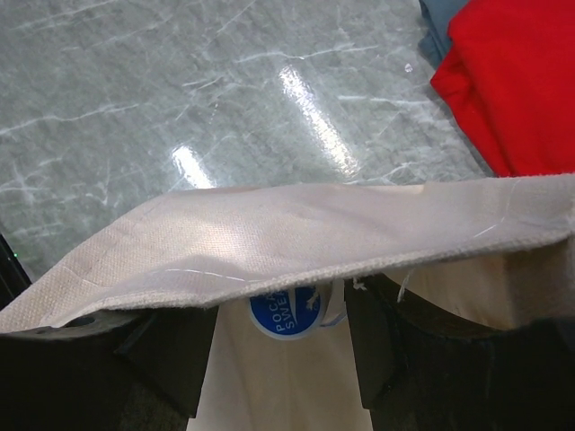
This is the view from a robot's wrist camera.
Depth estimate for the spot at (312, 325), please. Reply in plain English.
About 4.8in from the camera.
whether the spot at (258, 72) is farther from the viewer than the spot at (192, 394)
Reply YES or NO.
YES
Given the spot at (27, 108) and the spot at (140, 386), return the one closer to the camera. Reply in plain English.
Pretty sure it's the spot at (140, 386).
